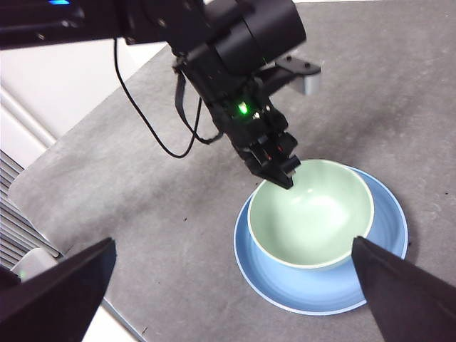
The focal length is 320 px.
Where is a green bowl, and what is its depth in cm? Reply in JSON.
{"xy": [304, 224], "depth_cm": 40.5}
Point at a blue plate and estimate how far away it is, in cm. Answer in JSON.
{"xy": [330, 291], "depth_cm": 35.3}
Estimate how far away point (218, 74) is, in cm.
27.8
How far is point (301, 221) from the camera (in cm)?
40.8
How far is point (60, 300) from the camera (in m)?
0.090
